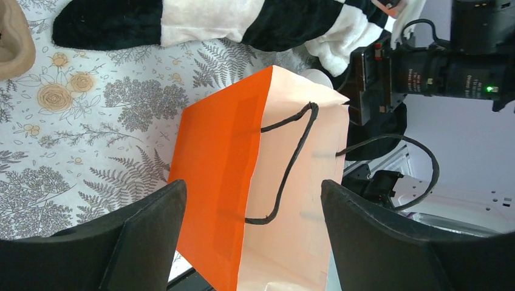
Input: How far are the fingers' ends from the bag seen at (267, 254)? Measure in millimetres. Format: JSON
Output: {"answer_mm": 219}
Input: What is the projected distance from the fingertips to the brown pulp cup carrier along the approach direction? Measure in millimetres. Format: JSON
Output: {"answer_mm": 201}
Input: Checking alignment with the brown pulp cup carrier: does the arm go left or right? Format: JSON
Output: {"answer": "left"}
